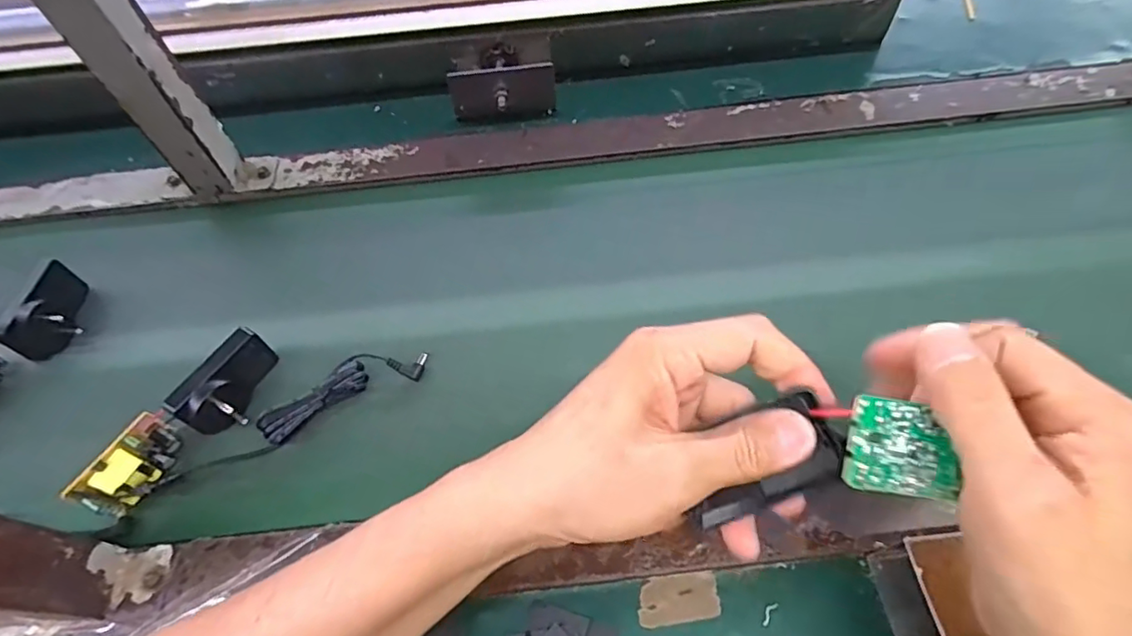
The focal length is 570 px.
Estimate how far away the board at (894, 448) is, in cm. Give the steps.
Opposite edges: (845, 442), (958, 460)
Real size ≈ 4.6 cm
Apparent size = √((958 − 845)² + (460 − 442)²) = 114 px
Distance from the camera = focal length × real size / apparent size = 570 × 4.6 / 114 = 23.0 cm
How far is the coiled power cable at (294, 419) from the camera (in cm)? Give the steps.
Opposite edges: (160, 483), (428, 354)
Real size ≈ 20.7 cm
Apparent size = √((428 − 160)² + (483 − 354)²) = 297 px
Distance from the camera = focal length × real size / apparent size = 570 × 20.7 / 297 = 39.7 cm
